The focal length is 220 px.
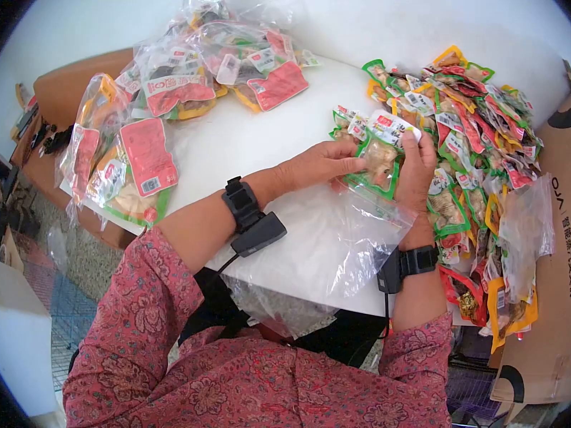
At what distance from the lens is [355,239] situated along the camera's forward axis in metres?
0.294

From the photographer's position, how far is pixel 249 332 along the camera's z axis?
17.33 inches

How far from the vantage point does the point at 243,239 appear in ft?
0.895

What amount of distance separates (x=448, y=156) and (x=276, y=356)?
479 mm

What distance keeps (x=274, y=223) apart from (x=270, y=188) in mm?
45

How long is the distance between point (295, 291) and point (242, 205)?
0.134 m

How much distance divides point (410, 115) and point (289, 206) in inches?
12.06

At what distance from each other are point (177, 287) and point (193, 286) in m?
0.027

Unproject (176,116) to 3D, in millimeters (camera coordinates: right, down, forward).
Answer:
(-204, -179, 341)

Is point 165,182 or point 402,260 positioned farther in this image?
point 165,182

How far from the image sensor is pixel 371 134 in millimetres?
281

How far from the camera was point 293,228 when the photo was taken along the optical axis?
1.025ft

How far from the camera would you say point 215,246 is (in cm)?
26.0

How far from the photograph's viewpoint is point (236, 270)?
0.281m

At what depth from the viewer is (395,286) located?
10.42 inches

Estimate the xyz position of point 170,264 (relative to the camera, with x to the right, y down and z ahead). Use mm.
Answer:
(-136, 59, 227)

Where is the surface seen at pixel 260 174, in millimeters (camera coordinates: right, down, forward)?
(-32, -50, 276)

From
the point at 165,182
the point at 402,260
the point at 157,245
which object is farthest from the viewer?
the point at 165,182

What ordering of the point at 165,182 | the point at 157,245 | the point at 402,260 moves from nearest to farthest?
the point at 157,245, the point at 402,260, the point at 165,182

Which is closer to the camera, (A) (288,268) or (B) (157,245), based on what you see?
(B) (157,245)

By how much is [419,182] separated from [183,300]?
343mm

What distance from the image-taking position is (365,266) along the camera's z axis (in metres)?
0.290
